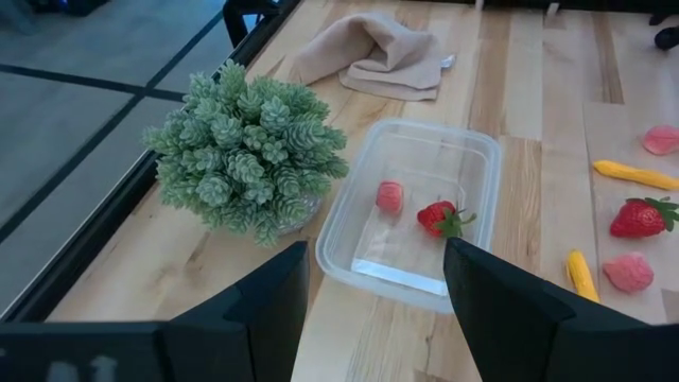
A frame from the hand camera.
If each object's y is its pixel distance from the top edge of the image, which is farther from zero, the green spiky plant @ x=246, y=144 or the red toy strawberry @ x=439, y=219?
the red toy strawberry
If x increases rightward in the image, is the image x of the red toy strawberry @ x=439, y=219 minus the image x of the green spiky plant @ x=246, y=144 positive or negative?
positive
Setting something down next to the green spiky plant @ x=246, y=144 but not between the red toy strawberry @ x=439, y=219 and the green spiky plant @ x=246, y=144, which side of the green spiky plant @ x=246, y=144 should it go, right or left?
left
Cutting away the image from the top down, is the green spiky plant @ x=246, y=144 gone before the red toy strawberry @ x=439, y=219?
yes
